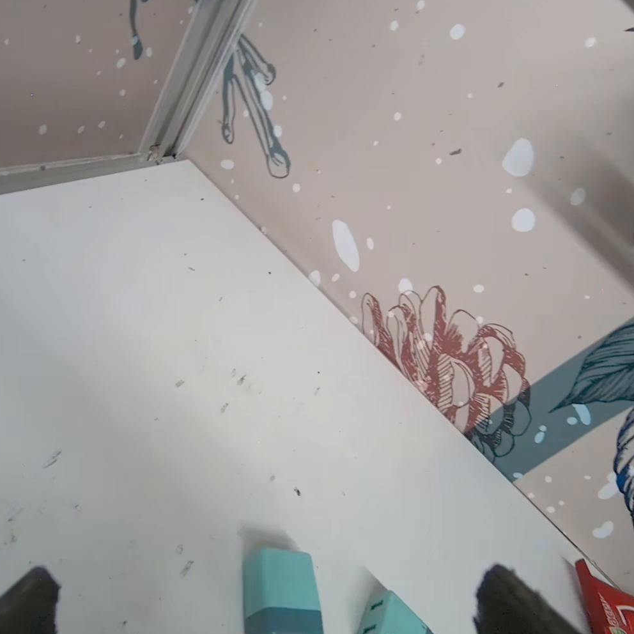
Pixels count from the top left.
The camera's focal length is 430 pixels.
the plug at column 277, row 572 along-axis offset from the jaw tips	11.1 centimetres
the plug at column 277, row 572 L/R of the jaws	right
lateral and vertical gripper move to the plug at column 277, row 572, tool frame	right by 1.0 centimetres, then down by 14.3 centimetres
